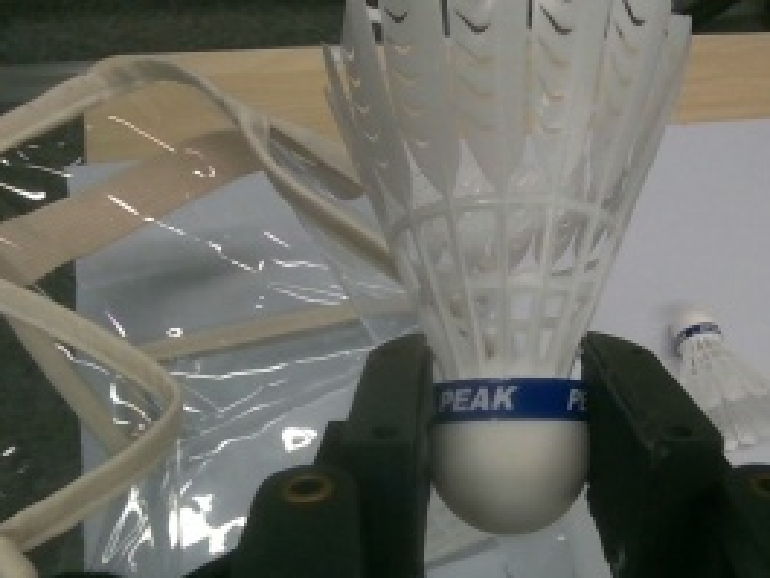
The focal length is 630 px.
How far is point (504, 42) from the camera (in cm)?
6.8
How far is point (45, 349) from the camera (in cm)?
25.5
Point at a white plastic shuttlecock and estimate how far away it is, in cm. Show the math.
Location: (742, 399)
Edge pixels: (682, 314), (766, 436)
Apparent span = √((766 − 682)² + (436 − 314)²) = 148 px
Actual span ≈ 8.2 cm
Distance from the camera = focal length × actual span ÷ apparent span = 630 × 8.2 ÷ 148 = 34.9 cm
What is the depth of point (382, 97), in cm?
7.3
